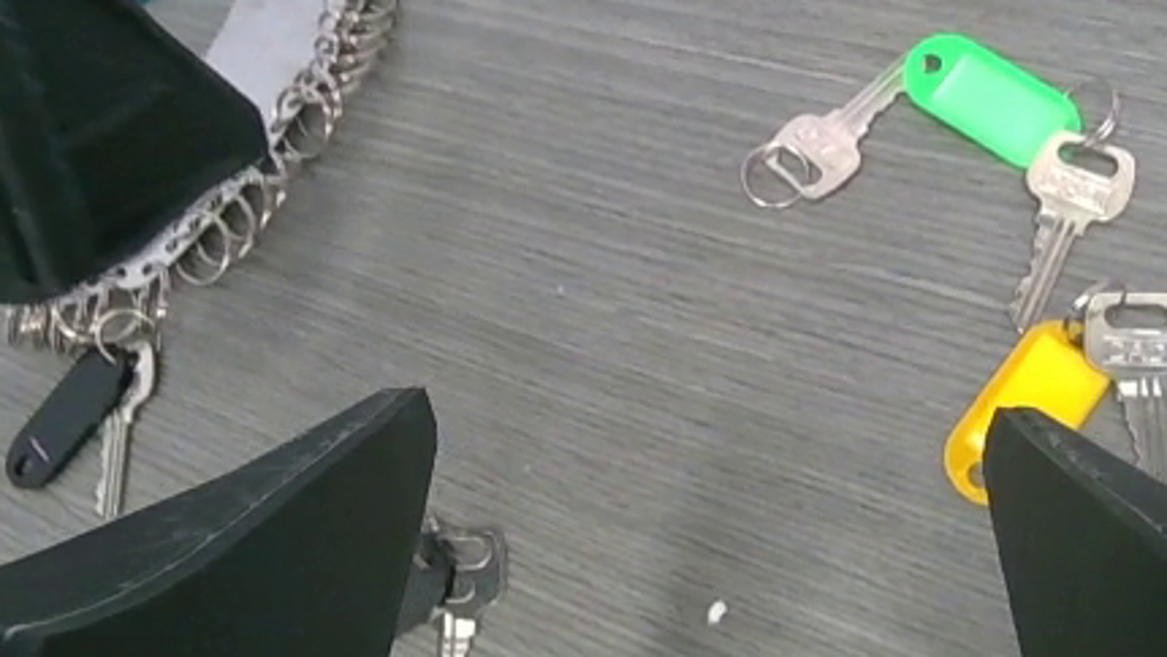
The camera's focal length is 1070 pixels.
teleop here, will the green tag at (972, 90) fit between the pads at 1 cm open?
no
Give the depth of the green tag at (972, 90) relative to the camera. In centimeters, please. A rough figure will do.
27 cm
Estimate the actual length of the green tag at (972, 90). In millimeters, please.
42 mm
